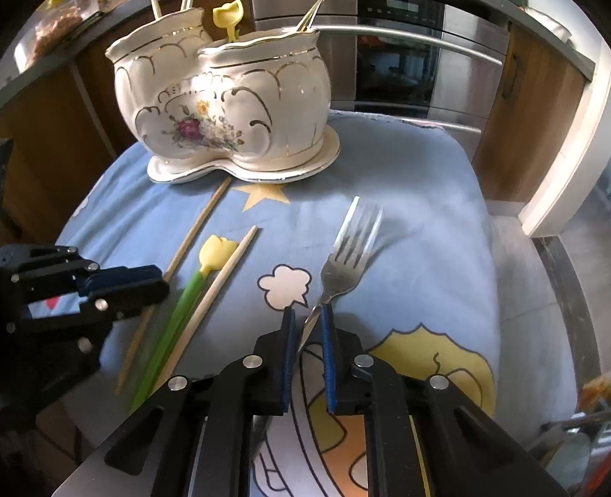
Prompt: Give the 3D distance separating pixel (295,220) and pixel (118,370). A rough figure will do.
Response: 17 centimetres

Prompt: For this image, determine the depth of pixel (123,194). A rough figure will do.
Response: 21 centimetres

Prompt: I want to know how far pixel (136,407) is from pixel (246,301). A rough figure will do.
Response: 10 centimetres

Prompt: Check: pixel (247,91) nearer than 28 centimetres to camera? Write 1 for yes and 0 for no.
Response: 1

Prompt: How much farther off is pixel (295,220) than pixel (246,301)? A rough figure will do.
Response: 3 centimetres

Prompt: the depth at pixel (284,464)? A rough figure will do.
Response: 9 centimetres

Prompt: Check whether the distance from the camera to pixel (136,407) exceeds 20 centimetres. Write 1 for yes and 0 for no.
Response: 0

